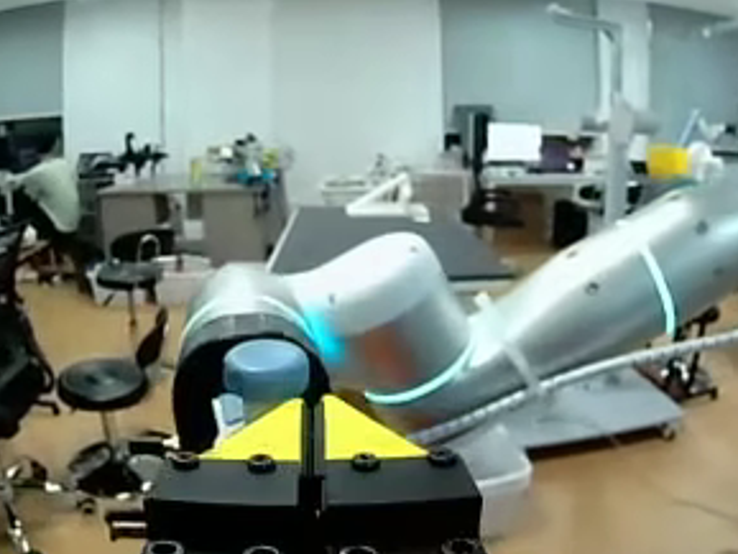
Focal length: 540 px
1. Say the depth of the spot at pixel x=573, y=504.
1.61 m
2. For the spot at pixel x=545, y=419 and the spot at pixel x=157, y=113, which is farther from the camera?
the spot at pixel x=157, y=113
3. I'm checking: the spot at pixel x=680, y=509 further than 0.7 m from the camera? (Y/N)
Y
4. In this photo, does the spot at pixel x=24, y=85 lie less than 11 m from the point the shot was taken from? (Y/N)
Y
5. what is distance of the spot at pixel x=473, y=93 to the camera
4.93 m
